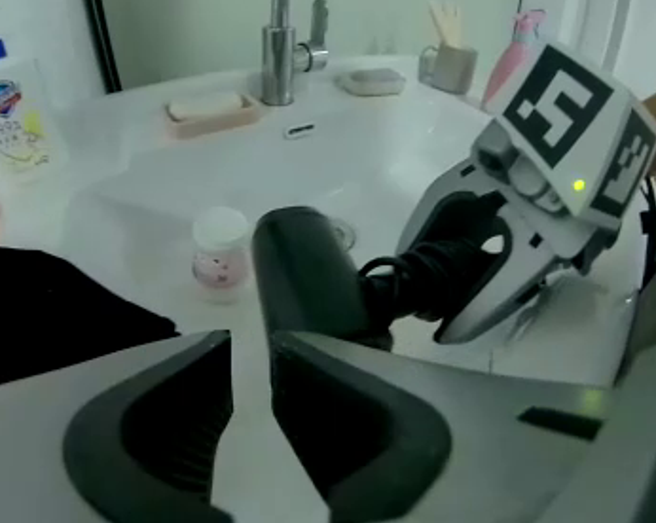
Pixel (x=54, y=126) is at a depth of 199mm.
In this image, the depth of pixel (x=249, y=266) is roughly 308mm.
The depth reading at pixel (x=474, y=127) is 455mm.
